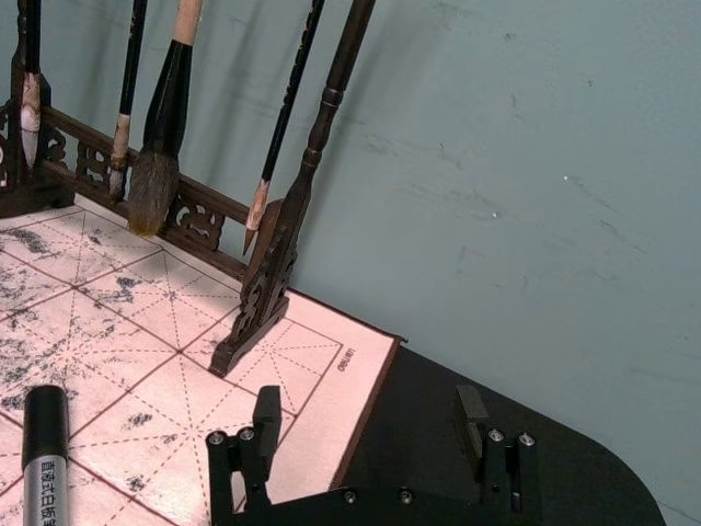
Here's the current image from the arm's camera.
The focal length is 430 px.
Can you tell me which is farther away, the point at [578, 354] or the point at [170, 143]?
The point at [578, 354]
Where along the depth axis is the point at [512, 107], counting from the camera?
341 millimeters
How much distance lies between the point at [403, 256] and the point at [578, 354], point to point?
183 millimeters
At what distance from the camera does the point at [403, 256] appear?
408 millimeters
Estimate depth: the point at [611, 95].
320 millimeters
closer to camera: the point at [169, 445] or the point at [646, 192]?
The point at [169, 445]
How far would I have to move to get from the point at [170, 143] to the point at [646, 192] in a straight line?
359 millimeters
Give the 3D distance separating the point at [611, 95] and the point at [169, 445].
388 millimeters
